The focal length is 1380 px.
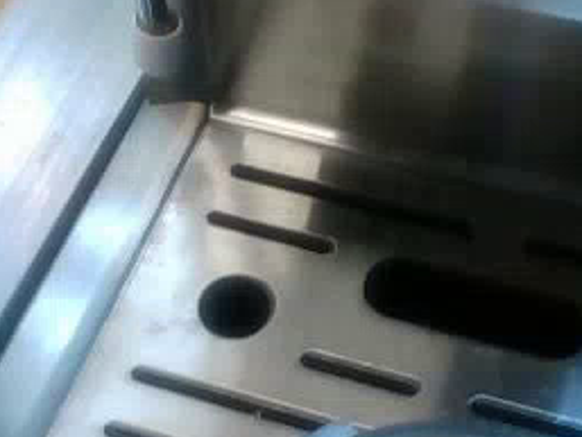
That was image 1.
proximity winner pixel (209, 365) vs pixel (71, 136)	pixel (209, 365)
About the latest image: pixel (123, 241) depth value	0.355 m
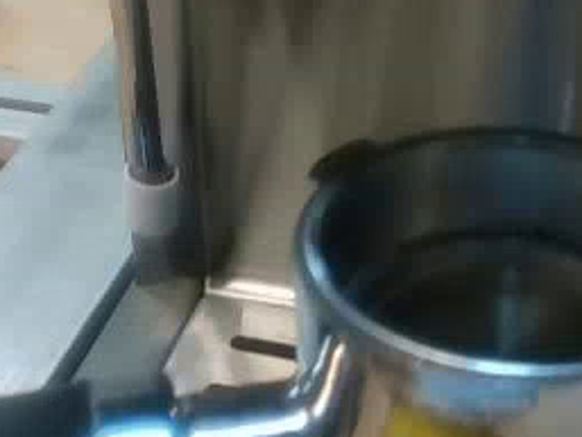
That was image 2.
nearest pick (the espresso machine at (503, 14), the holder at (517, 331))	the holder
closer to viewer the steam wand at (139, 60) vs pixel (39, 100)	the steam wand at (139, 60)
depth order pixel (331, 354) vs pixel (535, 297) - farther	pixel (535, 297)
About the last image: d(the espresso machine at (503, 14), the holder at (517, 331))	0.082 m
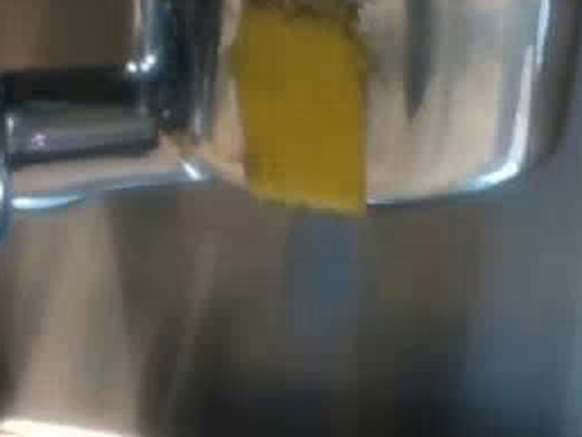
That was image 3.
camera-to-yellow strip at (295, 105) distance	0.165 m
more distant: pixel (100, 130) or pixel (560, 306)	pixel (560, 306)
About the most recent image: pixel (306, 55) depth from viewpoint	0.162 m
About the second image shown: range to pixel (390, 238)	0.219 m
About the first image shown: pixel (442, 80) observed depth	0.337 m
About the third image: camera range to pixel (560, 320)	0.264 m
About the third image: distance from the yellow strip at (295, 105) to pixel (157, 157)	0.024 m
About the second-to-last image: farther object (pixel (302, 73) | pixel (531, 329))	pixel (302, 73)
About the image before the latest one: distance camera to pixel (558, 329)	0.213 m
